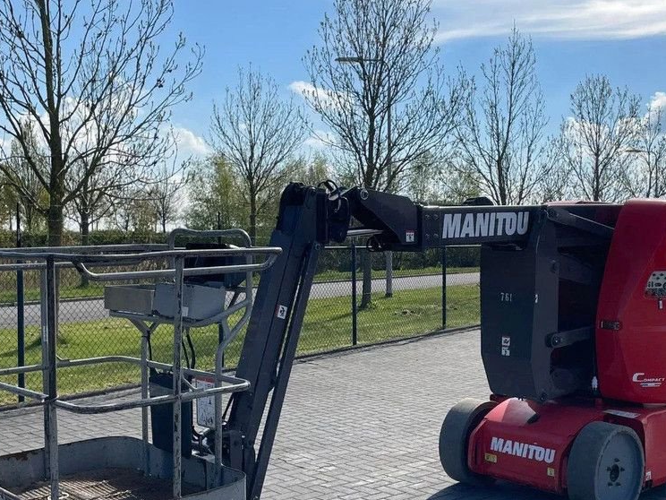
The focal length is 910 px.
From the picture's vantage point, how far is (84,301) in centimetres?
1815

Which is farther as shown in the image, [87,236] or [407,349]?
[87,236]

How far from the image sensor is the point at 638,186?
3441 centimetres

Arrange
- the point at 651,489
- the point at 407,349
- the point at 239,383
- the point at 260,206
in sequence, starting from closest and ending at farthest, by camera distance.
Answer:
the point at 239,383
the point at 651,489
the point at 407,349
the point at 260,206

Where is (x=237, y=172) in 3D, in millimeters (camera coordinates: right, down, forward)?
(-3588, -2912, 34611)

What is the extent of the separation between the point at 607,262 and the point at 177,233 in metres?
3.26

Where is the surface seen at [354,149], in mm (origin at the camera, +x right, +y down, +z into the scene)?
(508, -2411, 21950)

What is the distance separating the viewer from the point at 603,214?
23.3 feet

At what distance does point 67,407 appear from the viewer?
13.4 ft

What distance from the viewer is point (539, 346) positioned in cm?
664

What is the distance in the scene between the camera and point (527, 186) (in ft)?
94.9

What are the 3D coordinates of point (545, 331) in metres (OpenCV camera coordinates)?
(1.57, 0.60, 6.66)

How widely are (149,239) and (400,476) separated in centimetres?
1971

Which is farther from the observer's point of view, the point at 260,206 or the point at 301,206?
the point at 260,206

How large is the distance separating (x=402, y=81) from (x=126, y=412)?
43.7 ft

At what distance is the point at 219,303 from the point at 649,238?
141 inches

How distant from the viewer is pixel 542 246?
657 cm

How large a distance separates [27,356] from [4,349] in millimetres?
757

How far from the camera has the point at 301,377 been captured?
1269cm

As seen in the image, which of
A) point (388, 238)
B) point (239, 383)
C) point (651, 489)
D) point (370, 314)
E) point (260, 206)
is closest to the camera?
point (239, 383)

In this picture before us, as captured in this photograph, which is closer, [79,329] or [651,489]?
[651,489]

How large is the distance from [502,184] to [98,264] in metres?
24.0

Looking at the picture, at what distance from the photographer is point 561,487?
6.48 meters
